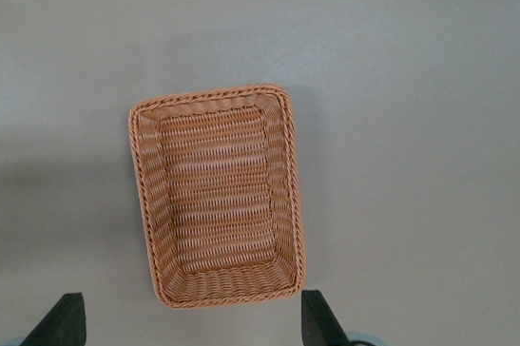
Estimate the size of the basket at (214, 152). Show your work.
Actual size ~ 33.9 cm
Edges: (207, 91), (230, 303)
Size in the image = sqrt((230 - 207)**2 + (303 - 91)**2) = 213 px
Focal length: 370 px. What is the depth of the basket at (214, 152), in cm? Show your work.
Depth = focal length * actual size / size in the image = 370 * 33.9 / 213 = 58.9 cm
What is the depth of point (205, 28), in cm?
57.4
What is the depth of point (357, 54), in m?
0.574
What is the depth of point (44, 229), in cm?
63.3
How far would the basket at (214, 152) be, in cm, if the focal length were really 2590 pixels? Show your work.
Depth = focal length * actual size / size in the image = 2590 * 33.9 / 213 = 412.2 cm
